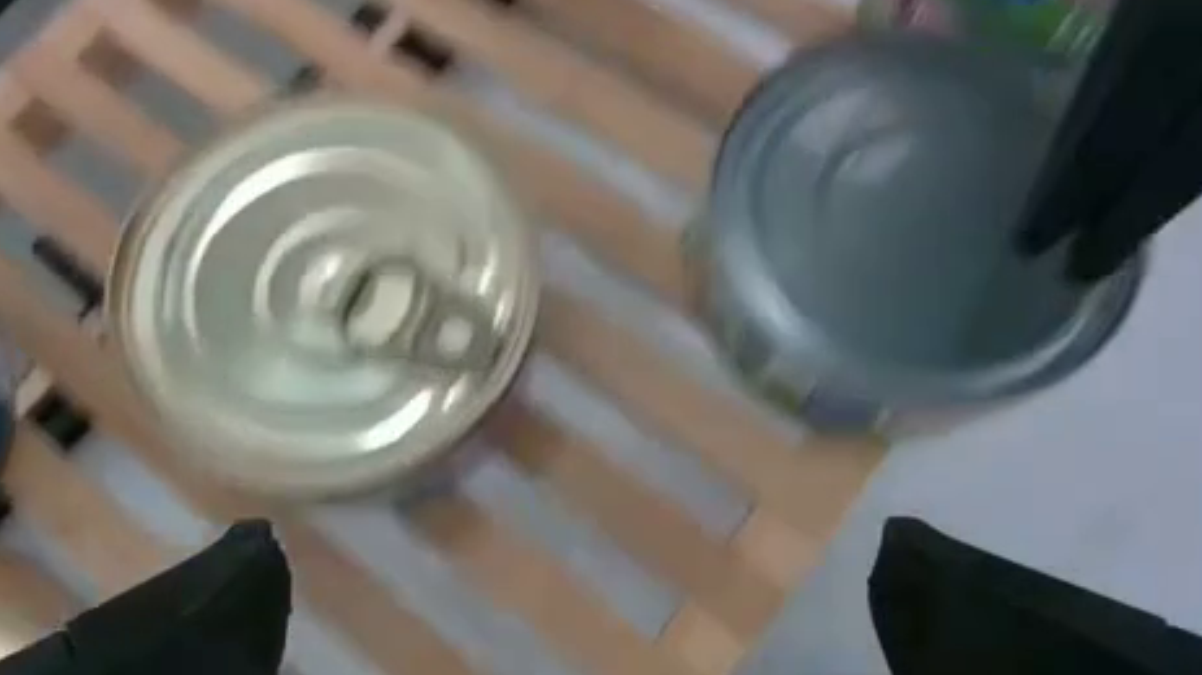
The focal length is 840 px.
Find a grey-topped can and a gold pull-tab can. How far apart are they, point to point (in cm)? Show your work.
Grey-topped can: pixel (912, 227), depth ≈ 16.2 cm
Gold pull-tab can: pixel (323, 297), depth ≈ 16.9 cm
Gap across the image ≈ 11.7 cm
Depth gap = 16.9 − 16.2 = 0.7 cm
Distance = √(gap across the image² + depth gap²) = √(11.7² + 0.7²) = 11.7 cm
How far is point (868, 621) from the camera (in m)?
0.339
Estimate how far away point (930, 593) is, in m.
0.091
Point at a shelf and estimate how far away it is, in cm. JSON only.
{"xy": [572, 502], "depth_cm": 19.3}
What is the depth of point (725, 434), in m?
0.193
